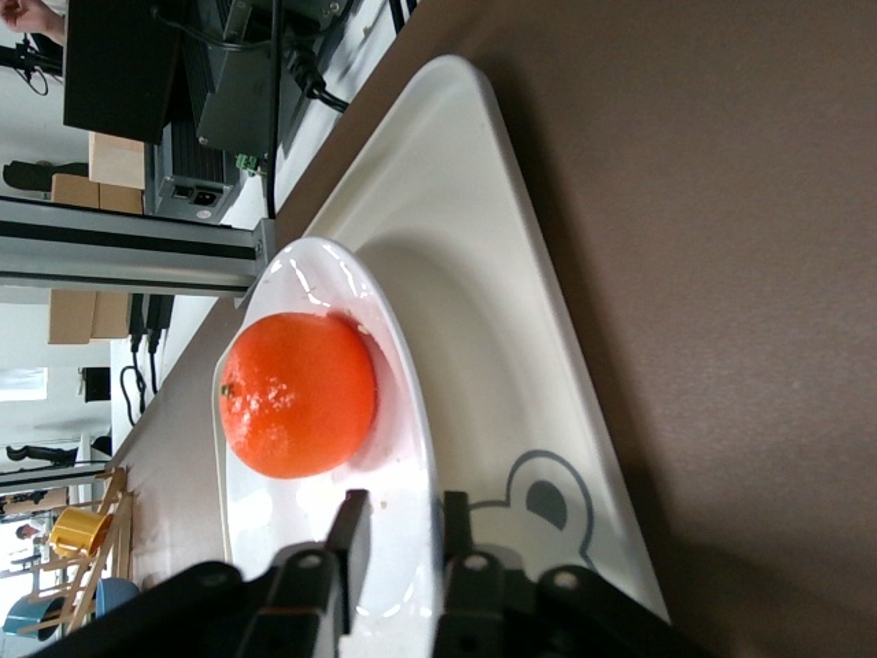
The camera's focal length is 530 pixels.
the plate seen at (272, 514) depth (cm) ... 31.6
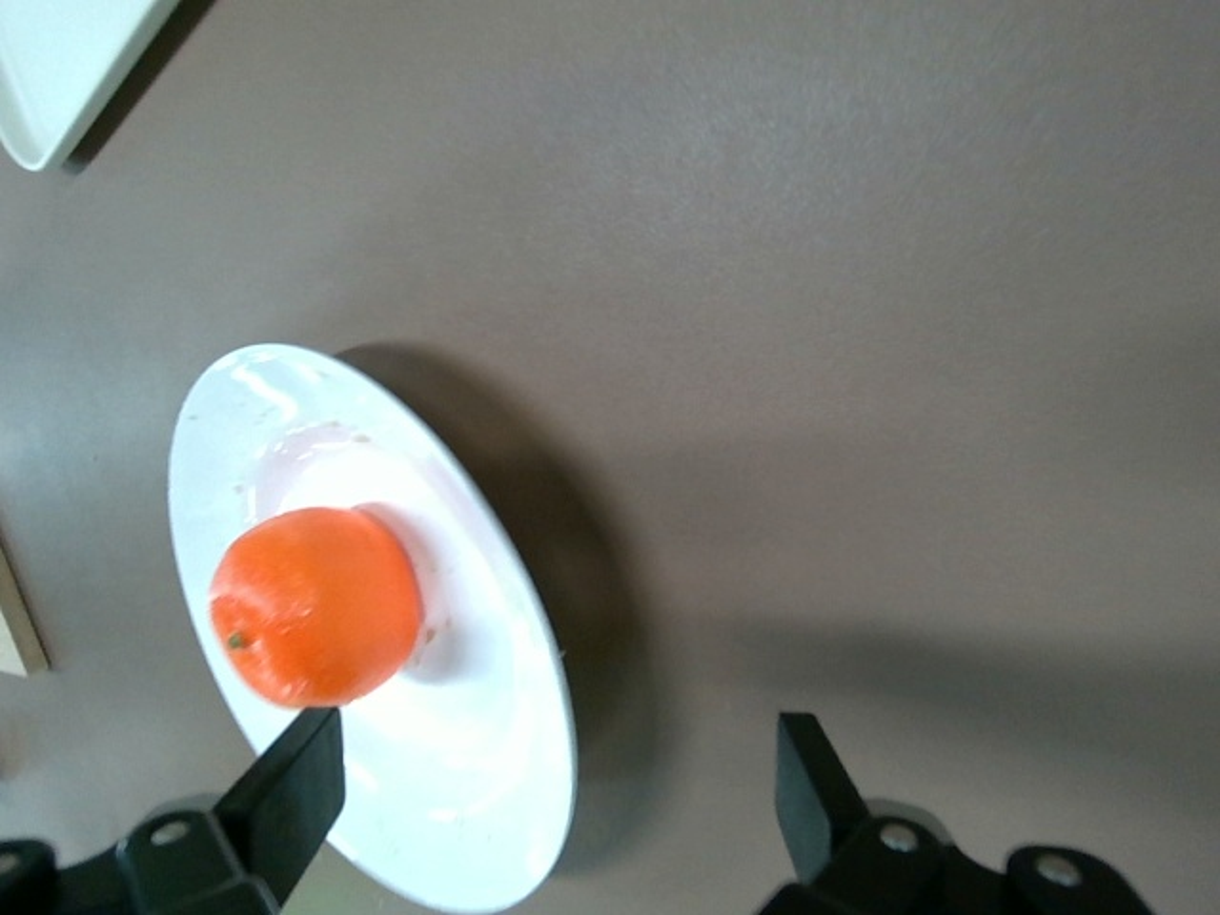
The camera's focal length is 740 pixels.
the orange seen at (315, 591) depth (cm) ... 24.9
